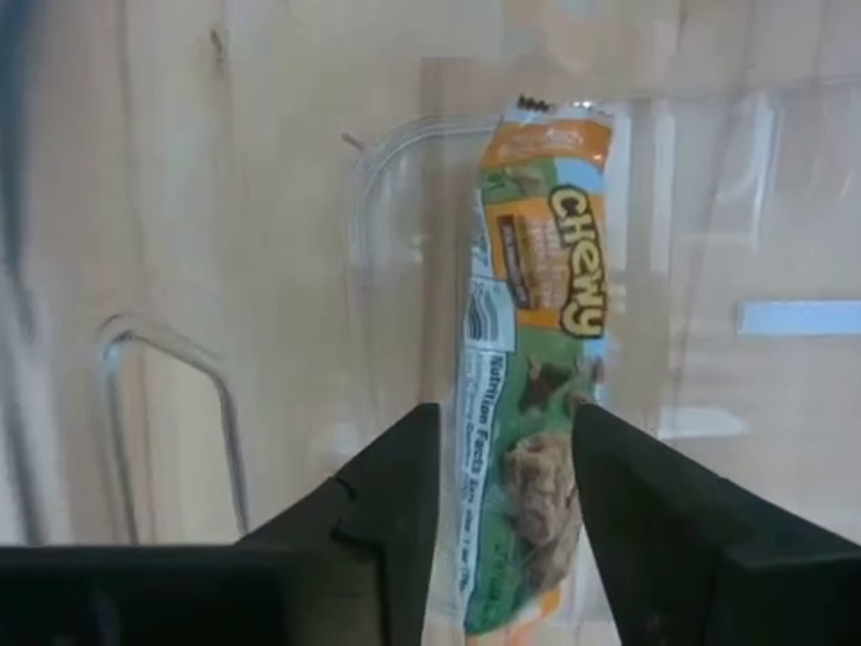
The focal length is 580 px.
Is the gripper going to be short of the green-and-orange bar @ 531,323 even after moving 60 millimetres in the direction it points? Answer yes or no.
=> No
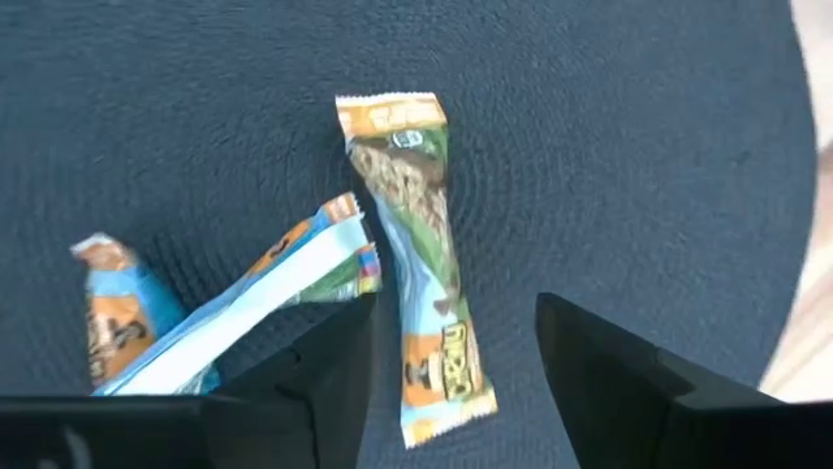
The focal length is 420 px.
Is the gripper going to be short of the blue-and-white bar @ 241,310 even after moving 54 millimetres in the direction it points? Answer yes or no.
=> No
